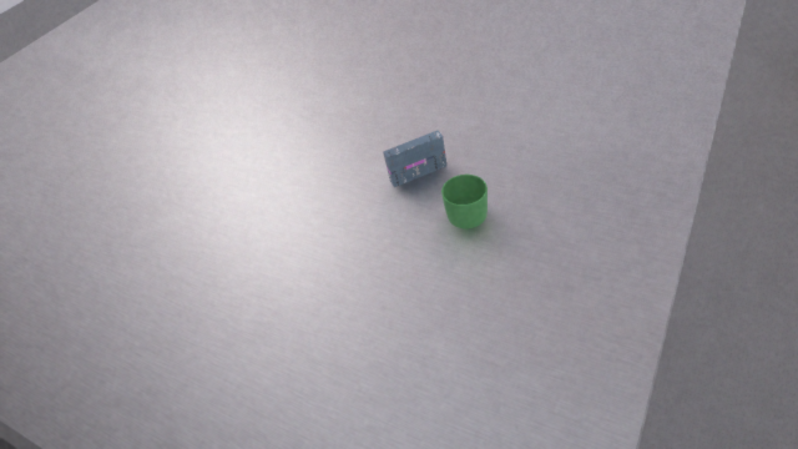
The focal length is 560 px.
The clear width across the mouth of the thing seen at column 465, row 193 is 5.6 cm.
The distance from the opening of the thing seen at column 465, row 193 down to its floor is 3.8 cm.
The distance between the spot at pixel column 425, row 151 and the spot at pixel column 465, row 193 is 8.7 cm.
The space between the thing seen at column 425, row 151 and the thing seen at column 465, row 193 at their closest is 7.4 cm.
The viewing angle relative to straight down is 44 deg.
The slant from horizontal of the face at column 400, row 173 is 90 deg.
